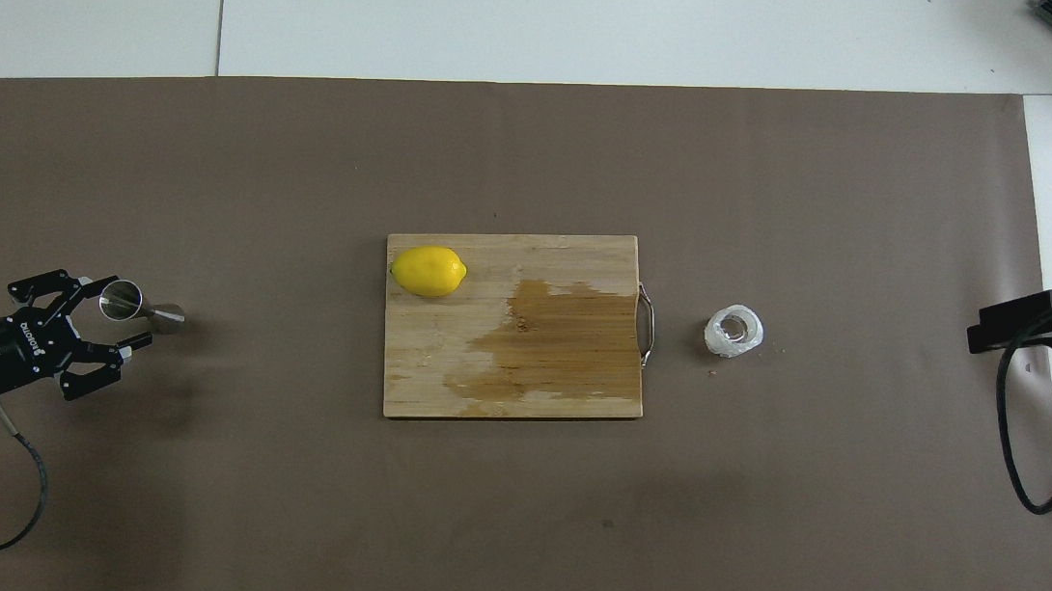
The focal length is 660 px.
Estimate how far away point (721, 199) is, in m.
0.913
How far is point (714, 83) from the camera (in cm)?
93.8
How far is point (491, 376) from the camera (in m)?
0.855
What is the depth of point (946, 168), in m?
0.923
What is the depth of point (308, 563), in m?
0.837
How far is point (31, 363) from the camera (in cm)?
69.9
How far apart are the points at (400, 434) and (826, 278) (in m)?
0.610
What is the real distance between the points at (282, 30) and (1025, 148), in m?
1.060
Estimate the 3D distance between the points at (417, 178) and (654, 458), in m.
0.494
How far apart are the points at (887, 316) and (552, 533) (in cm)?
53.6
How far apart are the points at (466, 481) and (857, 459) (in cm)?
51.1
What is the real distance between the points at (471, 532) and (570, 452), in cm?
16.4
